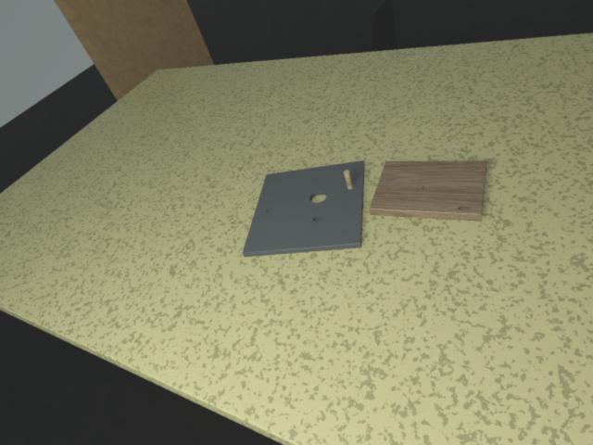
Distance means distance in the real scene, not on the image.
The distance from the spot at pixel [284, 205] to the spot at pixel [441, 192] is 21.8 cm.
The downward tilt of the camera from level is 41°.
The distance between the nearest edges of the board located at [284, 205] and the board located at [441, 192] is 1.0 cm.
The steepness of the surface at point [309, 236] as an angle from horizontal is 0°.
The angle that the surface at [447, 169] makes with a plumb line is 90°.
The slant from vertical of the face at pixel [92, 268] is 90°.
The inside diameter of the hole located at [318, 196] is 2.6 cm.
